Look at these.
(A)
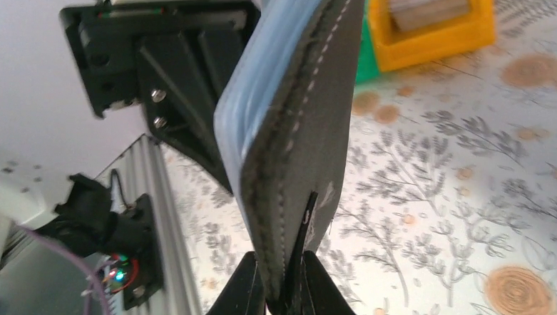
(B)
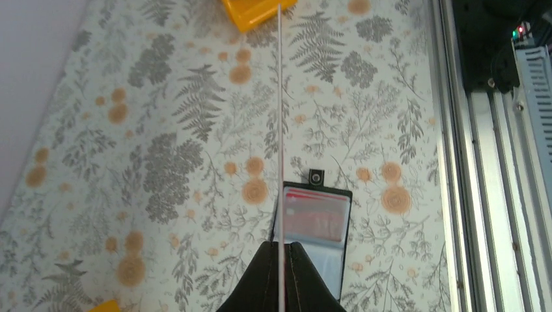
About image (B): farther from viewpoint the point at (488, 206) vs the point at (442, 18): The point at (442, 18).
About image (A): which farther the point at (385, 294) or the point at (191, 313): The point at (191, 313).
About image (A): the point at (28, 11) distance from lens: 0.512 m.
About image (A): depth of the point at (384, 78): 0.407 m.
